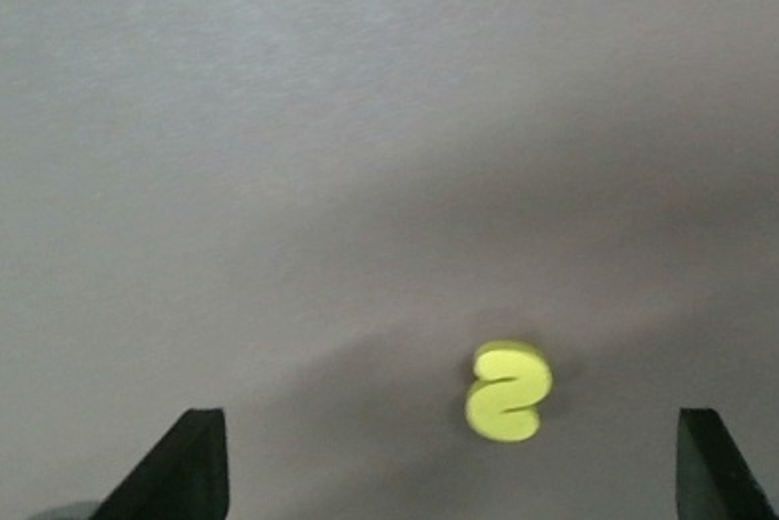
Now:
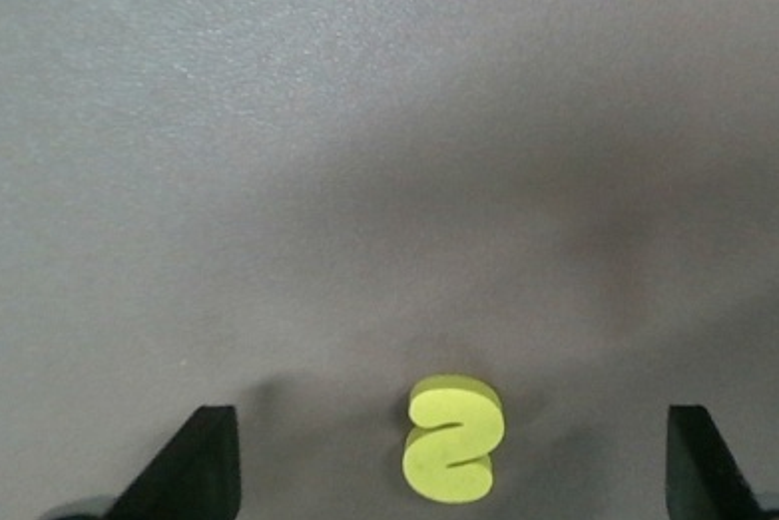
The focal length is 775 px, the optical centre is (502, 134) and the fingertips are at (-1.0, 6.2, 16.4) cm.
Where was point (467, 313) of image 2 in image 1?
[526, 292]
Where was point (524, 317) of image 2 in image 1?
[571, 298]
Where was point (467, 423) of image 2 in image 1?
[520, 378]
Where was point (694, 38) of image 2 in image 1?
[720, 86]
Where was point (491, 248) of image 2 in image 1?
[548, 242]
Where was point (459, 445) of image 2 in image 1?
[513, 395]
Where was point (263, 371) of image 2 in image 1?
[343, 341]
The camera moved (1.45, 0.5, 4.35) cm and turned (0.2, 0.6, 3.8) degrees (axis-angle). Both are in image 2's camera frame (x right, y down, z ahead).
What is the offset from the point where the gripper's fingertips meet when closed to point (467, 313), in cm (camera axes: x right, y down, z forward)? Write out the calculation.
Same point in image 1: (526, 292)
Lens distortion: small
Corrected for the turn = (526, 292) rotated by (-0.2, -0.6, -3.8) degrees = (528, 293)
Shift in x = 528 − 467 = 61 px
Pixels from centre = 528 − 502 = 26 px
Depth = (focal length × move right − pixels from centre × move ahead) ÷ shift = (775 × 1.45 − 26 × 4.35) ÷ 61 = (1123.75 − 113.1) ÷ 61 = 1010.65 ÷ 61 = 16.6 cm
Right of the camera = (x − centre x) × depth ÷ focal length = (467 − 502) × 16.6 ÷ 775 = -0.7 cm
Down from the camera = (y − centre y) × depth ÷ focal length = (313 − 134) × 16.6 ÷ 775 = 3.8 cm
From the fingertips = (right, down, depth) − fingertips = (-0.7, 3.8, 16.6) − (-1.0, 6.2, 16.4) = (0.3, -2.4, 0.2) cm
Between the fingers? no
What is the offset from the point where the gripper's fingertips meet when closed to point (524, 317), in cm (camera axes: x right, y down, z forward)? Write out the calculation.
Same point in image 1: (571, 298)
Lens distortion: small
Corrected for the turn = (571, 298) rotated by (-0.2, -0.6, -3.8) degrees = (574, 296)
Shift in x = 574 − 524 = 50 px
Pixels from centre = 574 − 502 = 72 px
Depth = (focal length × move right − pixels from centre × move ahead) ÷ shift = (775 × 1.45 − 72 × 4.35) ÷ 50 = (1123.75 − 313.2) ÷ 50 = 810.55 ÷ 50 = 16.2 cm
Right of the camera = (x − centre x) × depth ÷ focal length = (524 − 502) × 16.2 ÷ 775 = 0.5 cm
Down from the camera = (y − centre y) × depth ÷ focal length = (317 − 134) × 16.2 ÷ 775 = 3.8 cm
From the fingertips = (right, down, depth) − fingertips = (0.5, 3.8, 16.2) − (-1.0, 6.2, 16.4) = (1.5, -2.4, -0.2) cm
Between the fingers? no
